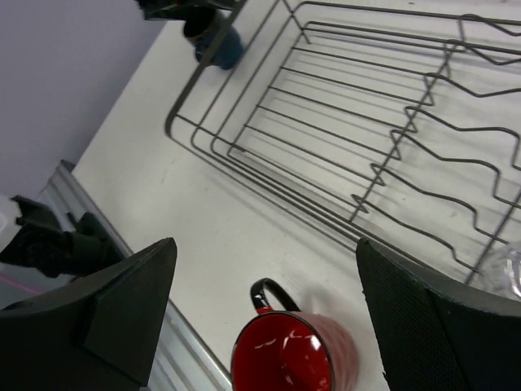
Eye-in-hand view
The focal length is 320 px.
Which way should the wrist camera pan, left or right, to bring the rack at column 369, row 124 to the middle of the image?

Right

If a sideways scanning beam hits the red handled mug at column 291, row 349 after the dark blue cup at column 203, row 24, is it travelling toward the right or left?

Right

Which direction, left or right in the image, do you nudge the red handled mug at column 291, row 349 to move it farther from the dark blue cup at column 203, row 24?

Right

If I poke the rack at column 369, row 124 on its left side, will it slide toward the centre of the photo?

No

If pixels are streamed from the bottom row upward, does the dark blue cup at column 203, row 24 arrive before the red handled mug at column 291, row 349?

No

